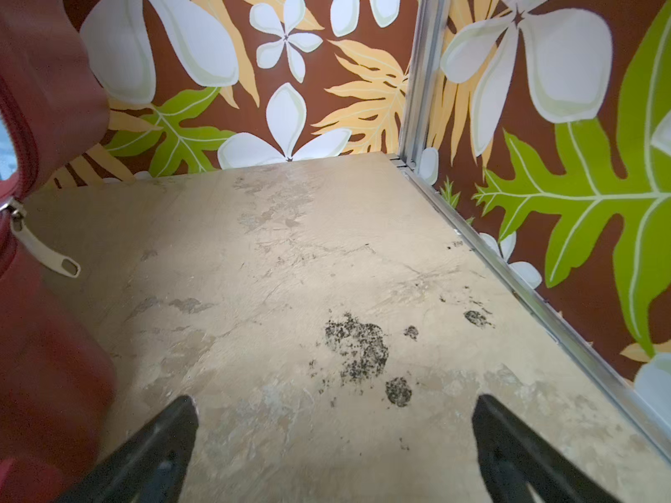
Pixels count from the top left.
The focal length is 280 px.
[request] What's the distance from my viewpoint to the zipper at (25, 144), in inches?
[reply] around 5.0 inches
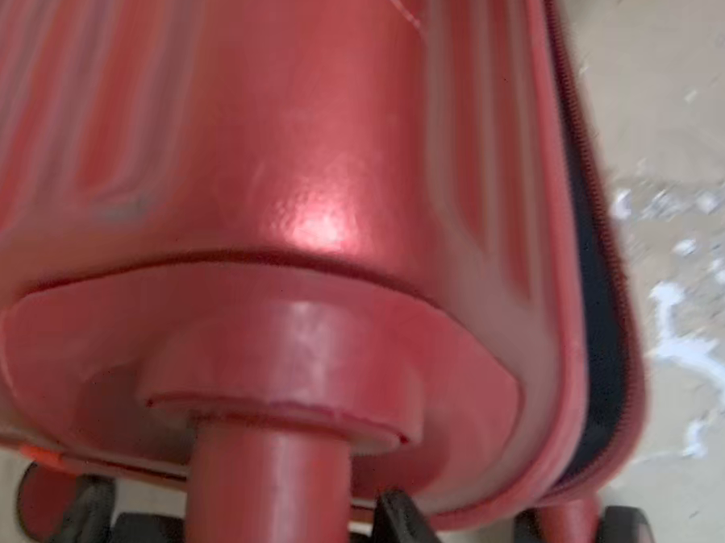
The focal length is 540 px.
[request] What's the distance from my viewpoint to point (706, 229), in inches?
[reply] around 13.5 inches
